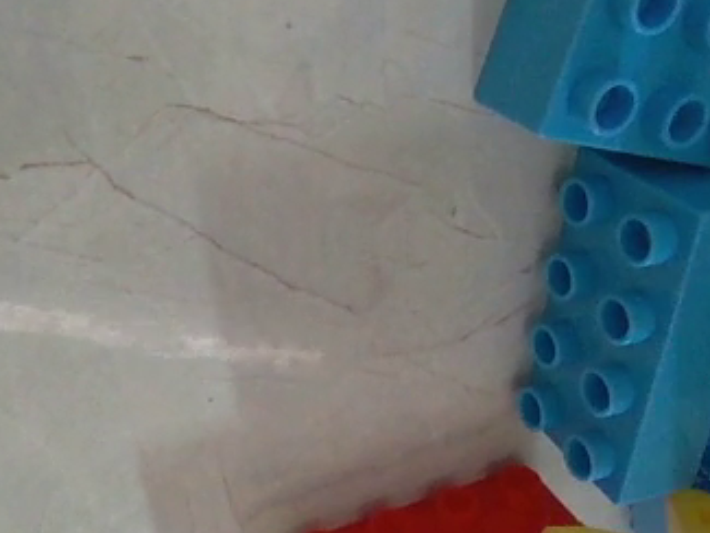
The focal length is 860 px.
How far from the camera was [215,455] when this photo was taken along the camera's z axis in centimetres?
16.6

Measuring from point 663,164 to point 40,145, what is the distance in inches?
4.26

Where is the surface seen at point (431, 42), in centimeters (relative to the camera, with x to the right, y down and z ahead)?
(1.2, -3.7, 14.4)

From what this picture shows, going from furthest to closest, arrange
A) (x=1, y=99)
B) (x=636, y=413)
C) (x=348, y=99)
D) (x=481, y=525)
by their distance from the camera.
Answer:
(x=481, y=525) > (x=636, y=413) > (x=348, y=99) > (x=1, y=99)

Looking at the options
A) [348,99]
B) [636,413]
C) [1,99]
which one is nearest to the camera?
[1,99]

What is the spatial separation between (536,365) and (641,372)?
3.2 centimetres

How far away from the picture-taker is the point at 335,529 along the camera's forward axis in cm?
18.8

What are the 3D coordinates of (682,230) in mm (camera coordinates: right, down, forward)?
(54, -6, 148)

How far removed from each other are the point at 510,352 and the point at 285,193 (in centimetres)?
6.9

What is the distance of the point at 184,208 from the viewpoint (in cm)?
13.8

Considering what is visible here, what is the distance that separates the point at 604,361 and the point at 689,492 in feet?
0.14

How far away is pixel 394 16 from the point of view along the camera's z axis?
0.454ft

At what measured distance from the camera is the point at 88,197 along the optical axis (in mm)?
130

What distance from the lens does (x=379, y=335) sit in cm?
16.9

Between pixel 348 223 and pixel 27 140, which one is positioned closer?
pixel 27 140

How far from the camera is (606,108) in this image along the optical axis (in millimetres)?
140

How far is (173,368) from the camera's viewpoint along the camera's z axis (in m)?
0.15

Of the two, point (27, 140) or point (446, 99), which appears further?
point (446, 99)

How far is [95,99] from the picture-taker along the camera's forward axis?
0.12 meters

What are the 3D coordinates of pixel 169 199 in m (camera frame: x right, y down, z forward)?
(-0.030, -0.011, 0.136)

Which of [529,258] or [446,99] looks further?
[529,258]

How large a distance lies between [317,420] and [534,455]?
61 millimetres

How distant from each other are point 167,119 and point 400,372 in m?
0.07
